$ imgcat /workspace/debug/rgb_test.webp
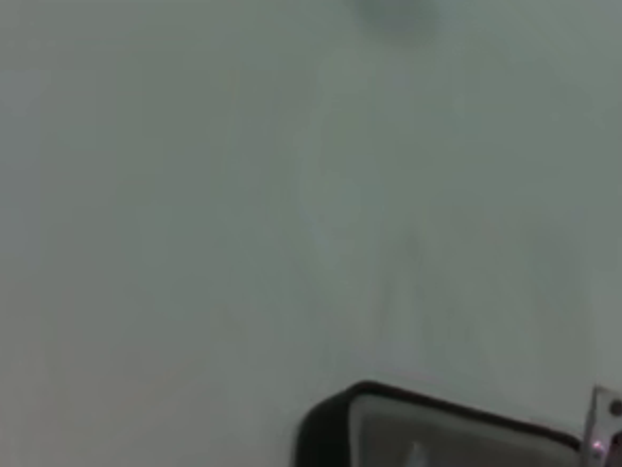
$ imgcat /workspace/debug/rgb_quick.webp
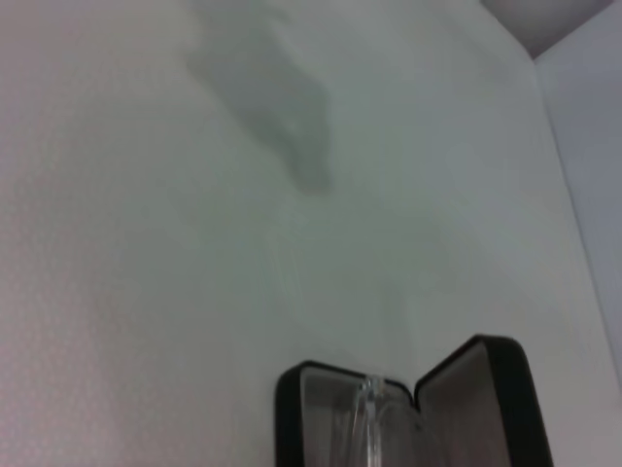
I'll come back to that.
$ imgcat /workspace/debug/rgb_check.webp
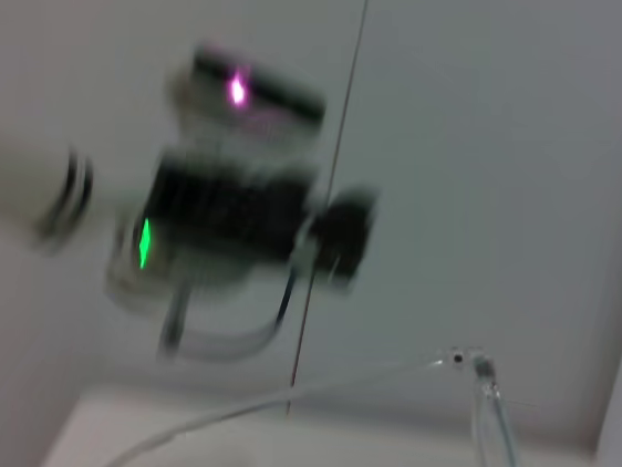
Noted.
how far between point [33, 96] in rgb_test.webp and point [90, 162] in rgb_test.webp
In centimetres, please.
1.6cm.
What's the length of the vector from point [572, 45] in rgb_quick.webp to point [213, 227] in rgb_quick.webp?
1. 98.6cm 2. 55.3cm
2
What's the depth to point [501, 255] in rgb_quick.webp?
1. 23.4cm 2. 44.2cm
2
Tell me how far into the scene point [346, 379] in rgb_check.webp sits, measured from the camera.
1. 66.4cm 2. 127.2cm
1
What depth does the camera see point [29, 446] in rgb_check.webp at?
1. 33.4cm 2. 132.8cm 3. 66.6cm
3
